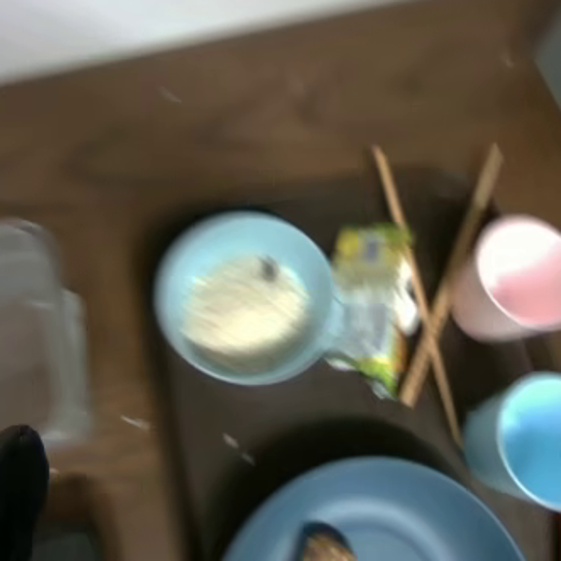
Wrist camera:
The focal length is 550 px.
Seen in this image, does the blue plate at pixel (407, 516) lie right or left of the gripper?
Right
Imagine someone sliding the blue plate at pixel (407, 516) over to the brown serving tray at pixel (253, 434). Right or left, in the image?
Left
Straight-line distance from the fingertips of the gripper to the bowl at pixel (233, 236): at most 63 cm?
Yes
